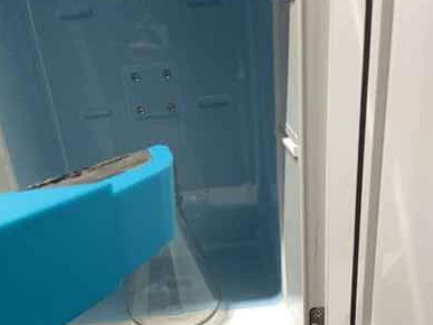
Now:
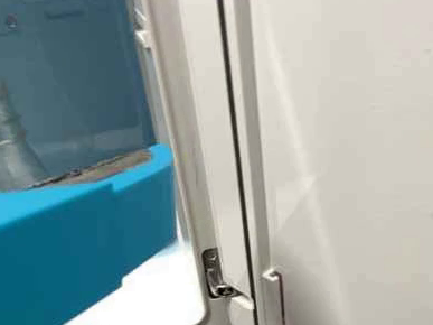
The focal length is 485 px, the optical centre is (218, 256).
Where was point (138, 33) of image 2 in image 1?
[284, 139]
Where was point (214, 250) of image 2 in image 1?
[321, 308]
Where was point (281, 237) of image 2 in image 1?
[383, 305]
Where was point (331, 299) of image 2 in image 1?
out of view
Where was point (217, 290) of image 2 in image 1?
out of view
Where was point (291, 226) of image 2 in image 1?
[393, 298]
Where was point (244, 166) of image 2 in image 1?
[360, 247]
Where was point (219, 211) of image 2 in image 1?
[331, 277]
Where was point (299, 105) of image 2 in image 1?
[412, 211]
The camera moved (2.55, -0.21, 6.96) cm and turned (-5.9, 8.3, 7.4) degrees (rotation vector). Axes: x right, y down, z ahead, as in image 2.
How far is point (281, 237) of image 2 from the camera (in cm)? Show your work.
In image 1: (383, 305)
Lens distortion: small
Corrected for the turn = (383, 305) rotated by (5.9, -8.3, -7.4) degrees = (309, 238)
Shift in x = 309 − 281 = 28 px
Pixels from centre = 309 − 218 = 91 px
Depth = (focal length × move right − pixels from centre × move ahead) ÷ shift = (485 × 2.55 − 91 × 6.96) ÷ 28 = (1236.75 − 633.36) ÷ 28 = 603.39 ÷ 28 = 21.5 cm
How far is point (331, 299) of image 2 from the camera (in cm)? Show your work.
In image 1: out of view, so can't triangulate
Depth ≈ 21.4 cm
